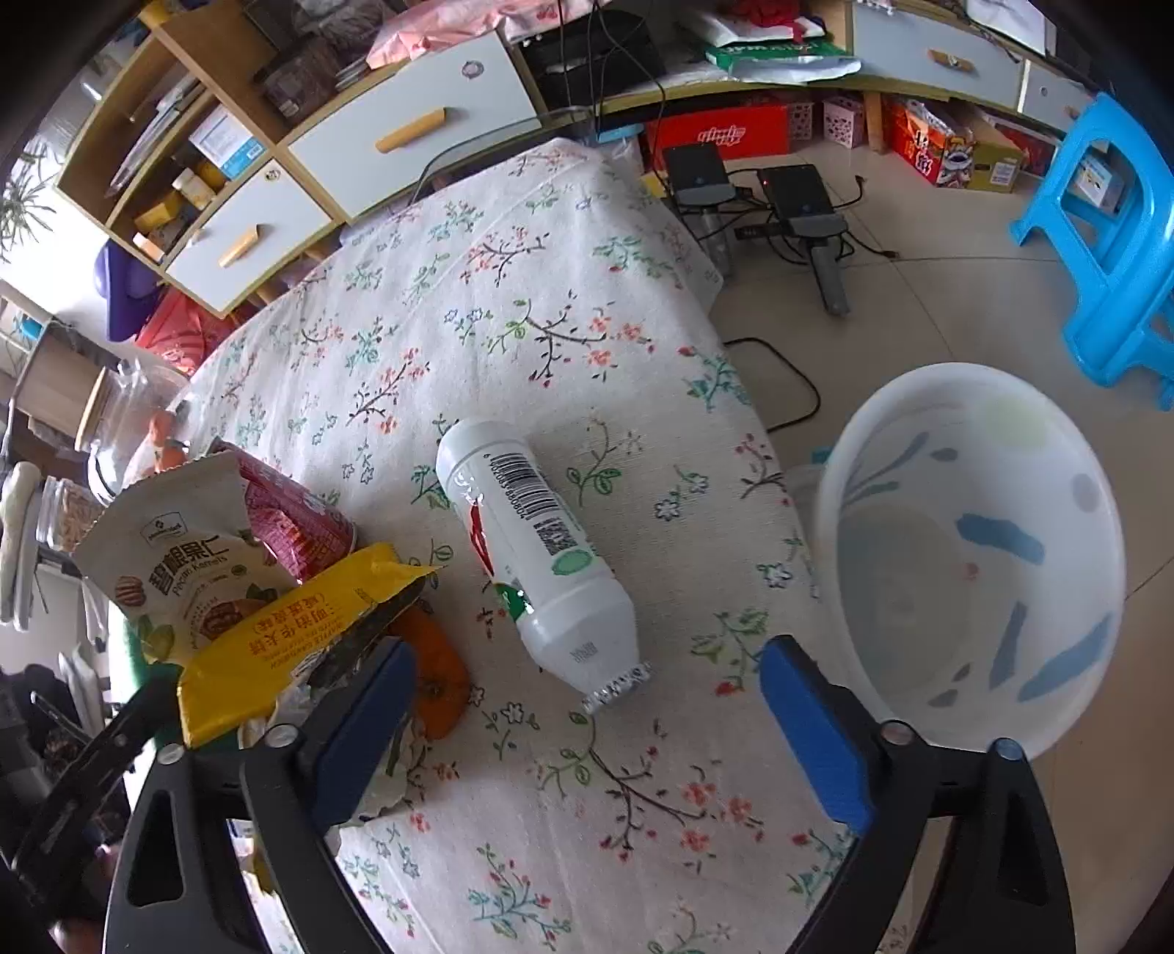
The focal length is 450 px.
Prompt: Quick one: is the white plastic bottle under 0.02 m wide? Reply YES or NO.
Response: NO

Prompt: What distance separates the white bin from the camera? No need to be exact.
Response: 0.26 m

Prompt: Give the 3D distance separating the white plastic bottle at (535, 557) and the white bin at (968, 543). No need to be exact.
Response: 0.33 m

